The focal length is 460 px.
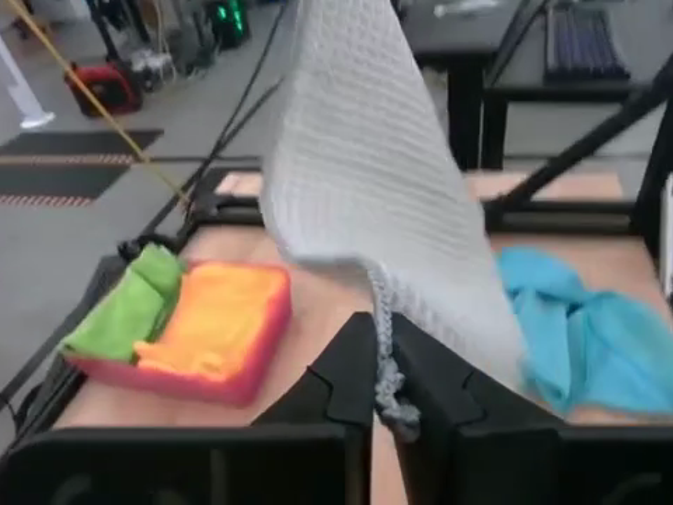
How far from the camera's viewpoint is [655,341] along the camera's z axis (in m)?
0.490

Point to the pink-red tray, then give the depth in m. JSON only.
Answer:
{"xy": [188, 379], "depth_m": 0.502}

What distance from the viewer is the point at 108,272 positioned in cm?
123.7

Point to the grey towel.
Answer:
(379,316)

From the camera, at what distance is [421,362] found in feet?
0.255

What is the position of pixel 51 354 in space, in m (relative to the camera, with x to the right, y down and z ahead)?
(-1.164, 0.415, 1.832)

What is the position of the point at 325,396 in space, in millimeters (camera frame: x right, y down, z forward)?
(-2, 21, 65)

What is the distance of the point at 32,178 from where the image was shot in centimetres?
307.6

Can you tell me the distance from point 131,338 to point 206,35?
4.513m

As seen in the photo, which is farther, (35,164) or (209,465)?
(35,164)

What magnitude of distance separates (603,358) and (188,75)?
4.523 m

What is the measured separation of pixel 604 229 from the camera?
0.656m

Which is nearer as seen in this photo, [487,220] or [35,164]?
[487,220]

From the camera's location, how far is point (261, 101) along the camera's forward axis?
3551 millimetres

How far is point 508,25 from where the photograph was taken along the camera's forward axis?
3.330ft

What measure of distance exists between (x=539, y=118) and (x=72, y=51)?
4.290 m

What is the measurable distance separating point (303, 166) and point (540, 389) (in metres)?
0.436

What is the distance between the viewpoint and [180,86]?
13.373 feet

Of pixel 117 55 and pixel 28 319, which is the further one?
pixel 117 55
